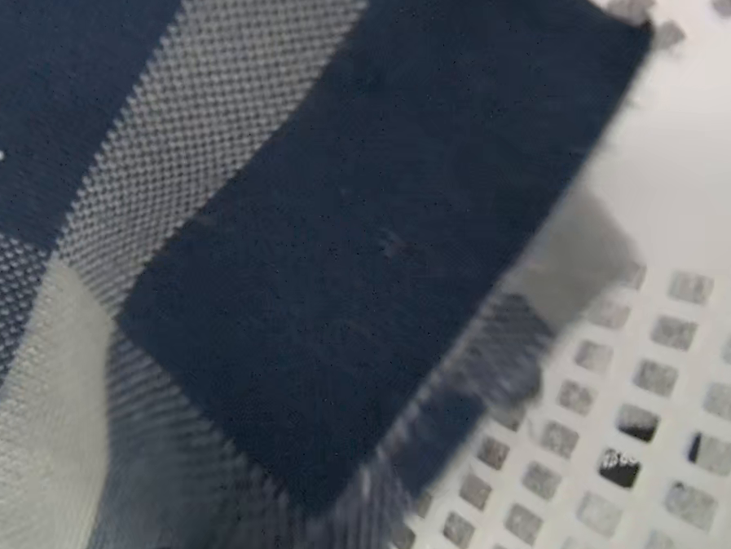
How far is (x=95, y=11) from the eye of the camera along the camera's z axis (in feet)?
0.282

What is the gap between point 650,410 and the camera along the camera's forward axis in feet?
0.482

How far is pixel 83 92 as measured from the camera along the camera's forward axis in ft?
0.294

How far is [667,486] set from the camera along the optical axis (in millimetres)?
138

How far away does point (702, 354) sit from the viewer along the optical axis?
14.4cm

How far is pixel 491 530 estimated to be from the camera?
15.9cm

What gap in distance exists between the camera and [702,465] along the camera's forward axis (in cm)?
13.6
